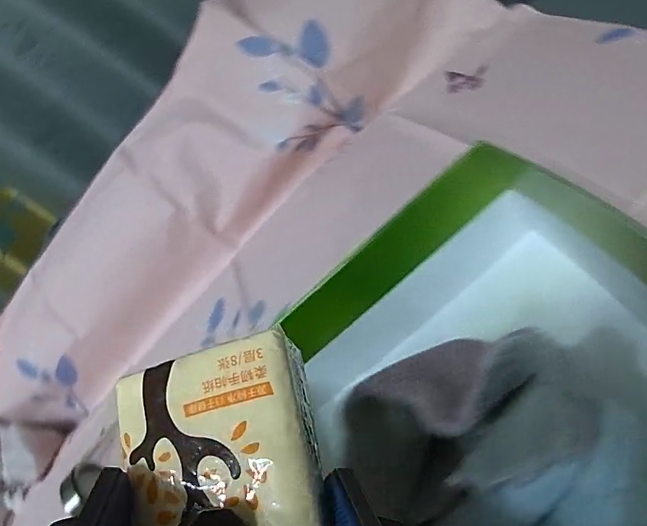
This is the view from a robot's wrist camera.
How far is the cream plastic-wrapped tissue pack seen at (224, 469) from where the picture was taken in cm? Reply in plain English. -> The camera is 9.9 centimeters from the cream plastic-wrapped tissue pack seen at (224, 469).
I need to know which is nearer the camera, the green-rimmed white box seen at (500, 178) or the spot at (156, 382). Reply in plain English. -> It's the spot at (156, 382).
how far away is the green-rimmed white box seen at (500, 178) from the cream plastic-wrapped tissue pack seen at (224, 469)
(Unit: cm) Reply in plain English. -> Somewhere around 21.4 centimeters.
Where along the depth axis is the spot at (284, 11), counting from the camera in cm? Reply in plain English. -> I'd say 52.3 centimeters.
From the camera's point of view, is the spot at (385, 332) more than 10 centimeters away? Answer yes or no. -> yes
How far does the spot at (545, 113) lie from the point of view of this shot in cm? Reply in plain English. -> About 33.9 centimeters from the camera.
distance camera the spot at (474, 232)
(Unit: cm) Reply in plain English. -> It's roughly 26.1 centimeters from the lens.
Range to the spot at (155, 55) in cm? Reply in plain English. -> 91.1 centimeters, roughly.
